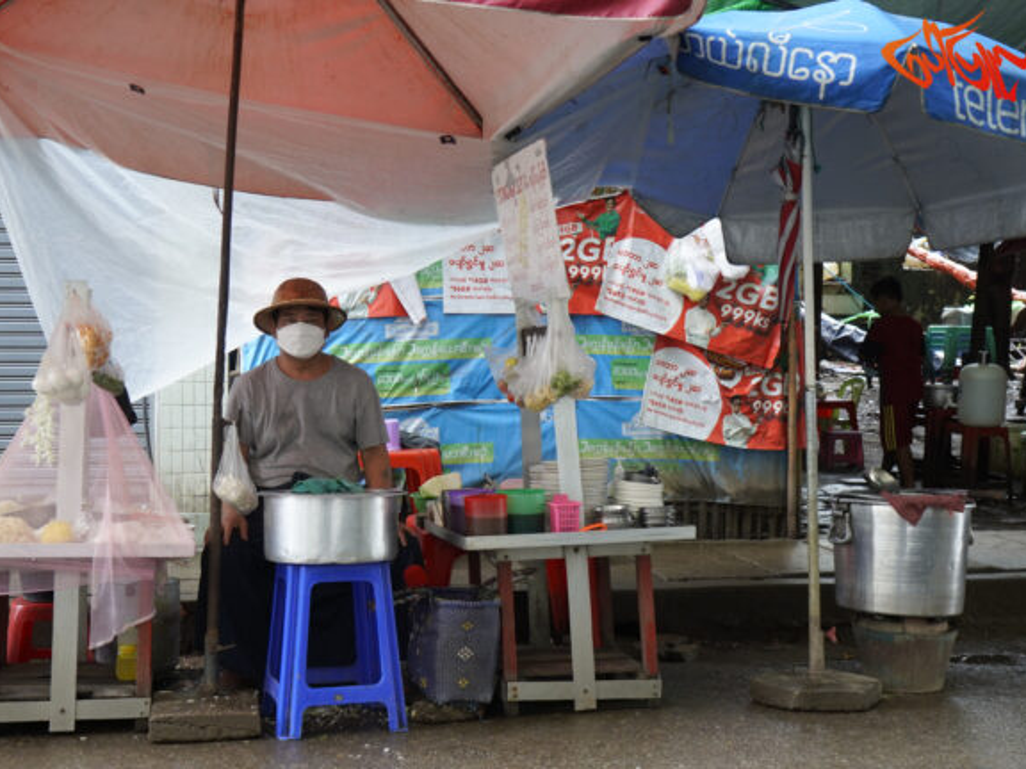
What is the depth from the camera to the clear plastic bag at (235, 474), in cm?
461.7
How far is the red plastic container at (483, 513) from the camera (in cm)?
463.7
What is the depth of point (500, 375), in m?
5.305
